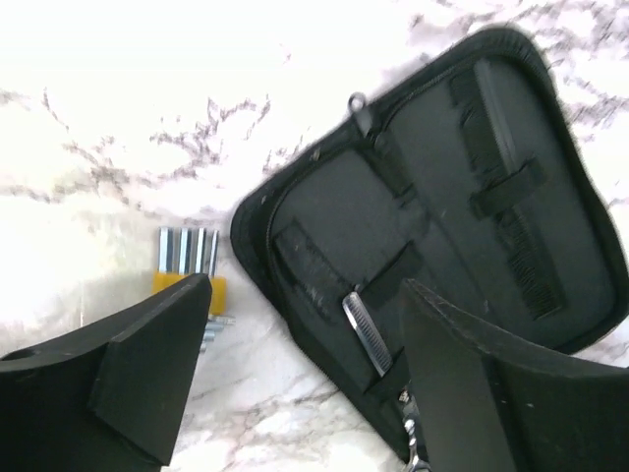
Looking down the gripper's axis, how far ahead of the tips is the case @ 450,184?

8.8 centimeters

Is the case @ 450,184 on the left or right of the gripper as seen in the photo?

Right

